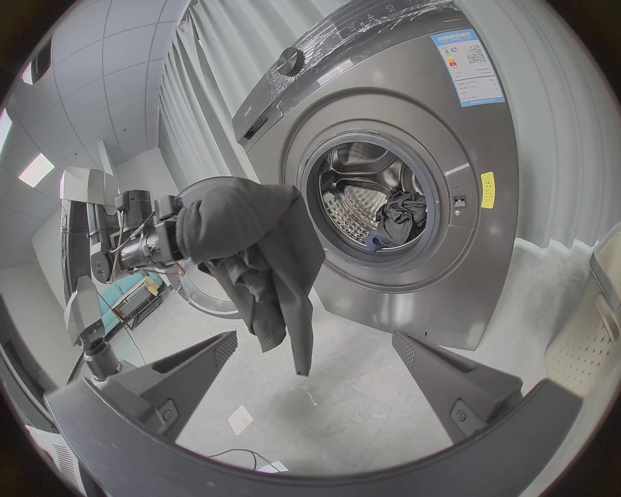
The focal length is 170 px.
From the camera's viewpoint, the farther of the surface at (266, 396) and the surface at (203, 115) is the surface at (203, 115).
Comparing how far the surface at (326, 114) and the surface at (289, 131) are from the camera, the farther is the surface at (289, 131).
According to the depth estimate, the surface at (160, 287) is 215.5cm from the camera.
